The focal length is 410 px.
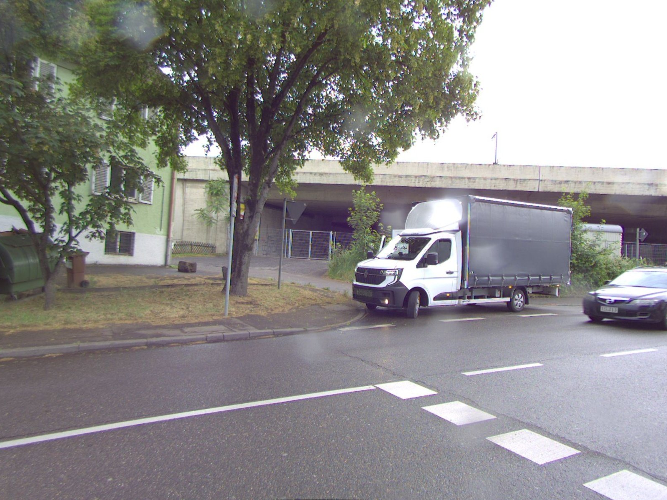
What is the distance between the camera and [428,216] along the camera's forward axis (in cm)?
1188

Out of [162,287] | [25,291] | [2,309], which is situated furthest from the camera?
[162,287]

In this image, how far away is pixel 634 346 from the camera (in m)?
7.33

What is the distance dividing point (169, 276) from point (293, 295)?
14.5ft

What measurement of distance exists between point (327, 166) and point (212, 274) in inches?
704

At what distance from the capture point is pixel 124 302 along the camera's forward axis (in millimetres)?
9397

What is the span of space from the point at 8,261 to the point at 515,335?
34.2 feet

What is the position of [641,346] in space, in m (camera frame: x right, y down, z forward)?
(5.42, 1.64, 7.41)

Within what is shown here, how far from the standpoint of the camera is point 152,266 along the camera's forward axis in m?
16.0

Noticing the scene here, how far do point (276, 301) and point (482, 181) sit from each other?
23.1m

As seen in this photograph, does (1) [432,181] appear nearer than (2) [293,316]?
No

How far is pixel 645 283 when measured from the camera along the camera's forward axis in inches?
405

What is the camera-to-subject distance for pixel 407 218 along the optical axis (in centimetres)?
1253

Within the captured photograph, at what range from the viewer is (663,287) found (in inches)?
408

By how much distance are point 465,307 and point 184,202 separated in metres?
25.7

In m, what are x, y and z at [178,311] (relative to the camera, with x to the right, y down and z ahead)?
(-3.53, 1.35, 9.23)

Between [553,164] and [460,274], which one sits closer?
[460,274]

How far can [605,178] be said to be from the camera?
2863 cm

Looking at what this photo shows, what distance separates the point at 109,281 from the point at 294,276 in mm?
8562

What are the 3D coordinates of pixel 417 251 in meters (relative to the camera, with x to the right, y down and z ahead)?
(2.20, 0.05, 10.86)

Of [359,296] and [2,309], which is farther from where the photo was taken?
[359,296]

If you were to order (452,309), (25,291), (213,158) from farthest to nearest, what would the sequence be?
(213,158) > (452,309) > (25,291)

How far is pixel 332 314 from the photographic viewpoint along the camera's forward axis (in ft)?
33.3
